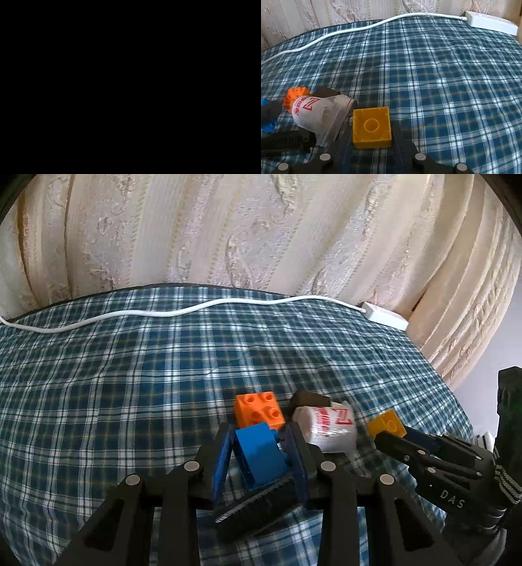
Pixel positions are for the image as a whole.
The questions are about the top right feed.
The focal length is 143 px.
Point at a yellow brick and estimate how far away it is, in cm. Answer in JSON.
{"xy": [371, 129], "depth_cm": 11.4}
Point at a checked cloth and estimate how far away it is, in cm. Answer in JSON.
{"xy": [444, 86], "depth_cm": 17.2}
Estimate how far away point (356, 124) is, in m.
0.117
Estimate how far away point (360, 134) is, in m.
0.111
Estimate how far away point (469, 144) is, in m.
0.117
